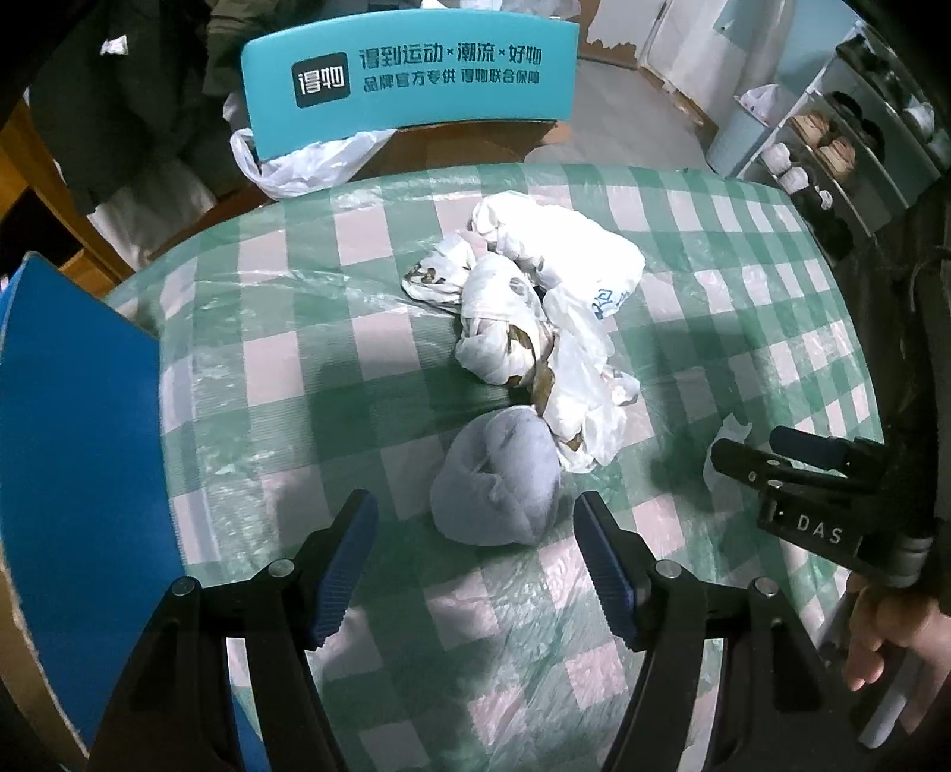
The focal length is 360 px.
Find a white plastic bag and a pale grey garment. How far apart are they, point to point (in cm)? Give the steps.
White plastic bag: pixel (321, 164), depth ≈ 27.4 cm
Pale grey garment: pixel (493, 494), depth ≈ 13.0 cm
Gap across the image ≈ 30.2 cm
Depth gap = 27.4 - 13.0 = 14.4 cm
Straight-line distance = sqrt(gap across the image^2 + depth gap^2) = sqrt(30.2^2 + 14.4^2) = 33.5 cm
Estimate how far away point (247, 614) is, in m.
0.055
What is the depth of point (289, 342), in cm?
16.7
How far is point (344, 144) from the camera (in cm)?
27.2
